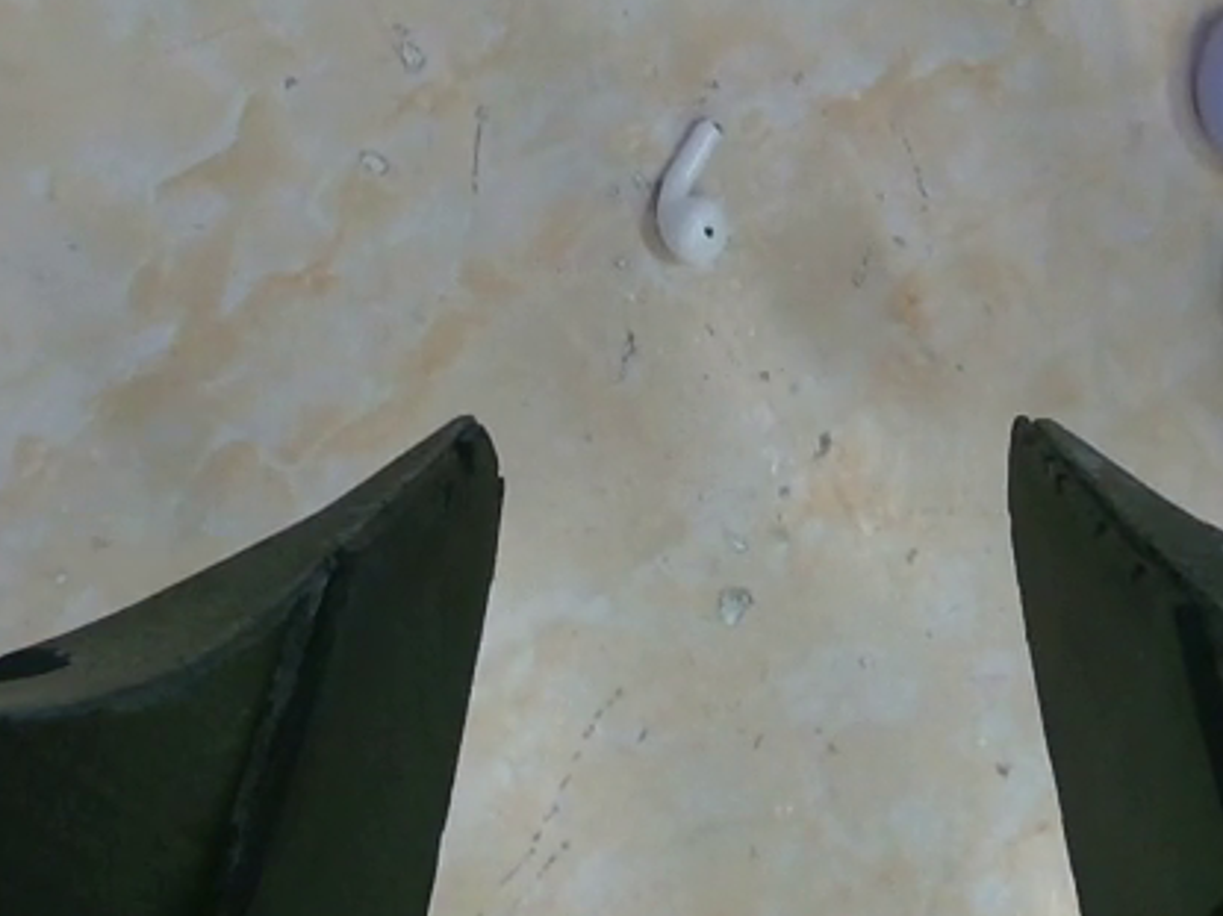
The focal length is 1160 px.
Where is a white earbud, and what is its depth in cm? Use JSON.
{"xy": [691, 225], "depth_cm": 25.8}
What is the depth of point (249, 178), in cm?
23.4
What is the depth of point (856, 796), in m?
0.28
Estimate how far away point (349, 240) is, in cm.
24.1
